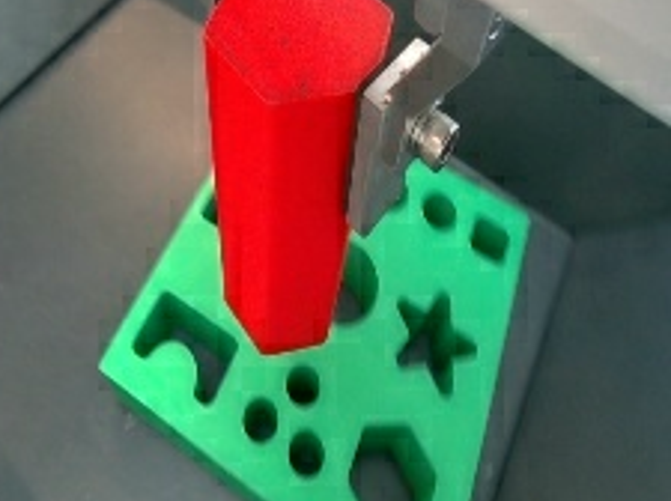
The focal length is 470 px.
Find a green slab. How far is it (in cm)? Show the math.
Location: (407, 383)
Edges: (126, 322), (490, 402)
Apparent size = sqrt((490 - 126)^2 + (402 - 322)^2) = 373 px
True size ≈ 24.1 cm
Distance from the camera = focal length * true size / apparent size = 470 * 24.1 / 373 = 30.4 cm
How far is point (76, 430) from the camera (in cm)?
32.9
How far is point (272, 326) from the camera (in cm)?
18.3
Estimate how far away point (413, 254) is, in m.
0.339
